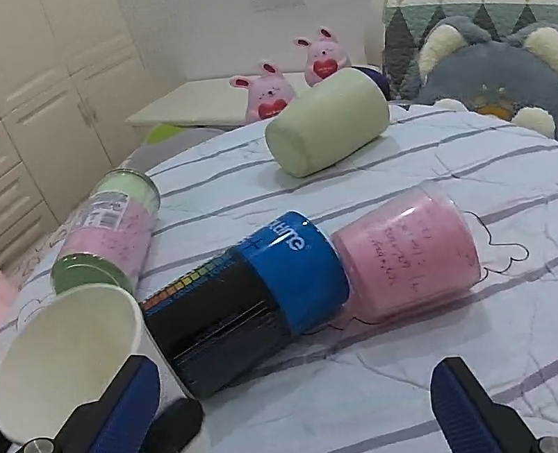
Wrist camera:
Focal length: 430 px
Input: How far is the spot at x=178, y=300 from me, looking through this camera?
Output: Estimated at 0.210 meters.
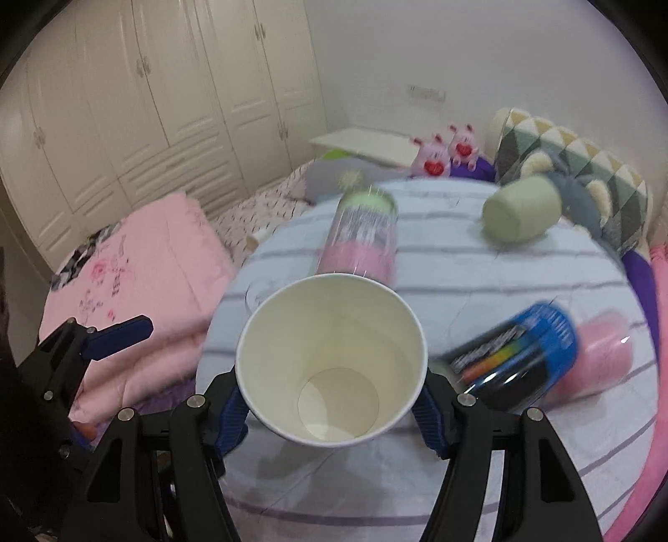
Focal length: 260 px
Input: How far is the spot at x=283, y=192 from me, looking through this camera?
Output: Estimated at 1.307 meters.
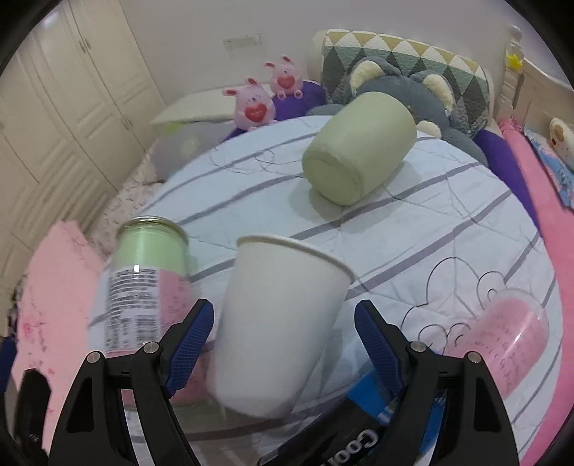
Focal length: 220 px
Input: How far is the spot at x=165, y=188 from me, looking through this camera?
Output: Estimated at 0.249 meters.
